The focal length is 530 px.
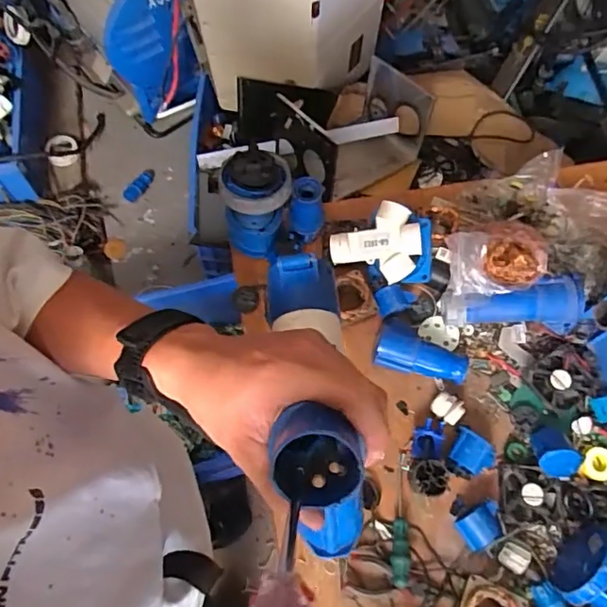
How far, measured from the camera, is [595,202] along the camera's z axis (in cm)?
96.9

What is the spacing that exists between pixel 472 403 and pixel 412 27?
4.179 feet

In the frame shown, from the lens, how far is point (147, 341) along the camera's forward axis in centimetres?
33.3

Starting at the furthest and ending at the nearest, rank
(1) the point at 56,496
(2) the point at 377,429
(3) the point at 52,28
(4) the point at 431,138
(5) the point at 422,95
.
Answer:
1. (3) the point at 52,28
2. (4) the point at 431,138
3. (5) the point at 422,95
4. (1) the point at 56,496
5. (2) the point at 377,429

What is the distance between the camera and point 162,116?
1788 mm

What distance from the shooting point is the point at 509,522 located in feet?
2.523

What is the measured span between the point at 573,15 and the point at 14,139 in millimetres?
1720

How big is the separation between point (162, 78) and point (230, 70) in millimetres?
408

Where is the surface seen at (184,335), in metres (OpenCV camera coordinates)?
(-0.075, 0.020, 0.337)

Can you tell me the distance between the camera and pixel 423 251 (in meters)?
0.872

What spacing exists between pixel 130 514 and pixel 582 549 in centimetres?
64.3

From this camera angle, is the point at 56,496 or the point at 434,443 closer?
the point at 56,496

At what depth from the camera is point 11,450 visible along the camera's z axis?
0.325 meters

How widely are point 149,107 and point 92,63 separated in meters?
0.207

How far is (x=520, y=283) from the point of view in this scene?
2.737 ft

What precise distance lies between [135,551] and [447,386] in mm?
578

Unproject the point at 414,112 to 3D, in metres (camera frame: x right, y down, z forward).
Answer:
(0.269, -0.464, 1.298)

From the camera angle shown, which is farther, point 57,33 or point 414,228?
point 57,33

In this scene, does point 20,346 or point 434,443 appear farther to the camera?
point 434,443

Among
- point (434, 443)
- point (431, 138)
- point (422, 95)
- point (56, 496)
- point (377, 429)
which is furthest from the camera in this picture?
point (431, 138)

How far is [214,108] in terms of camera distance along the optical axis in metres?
1.625

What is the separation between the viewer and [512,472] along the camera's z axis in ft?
2.591

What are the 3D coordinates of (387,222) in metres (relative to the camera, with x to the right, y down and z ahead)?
(0.136, -0.130, 0.858)
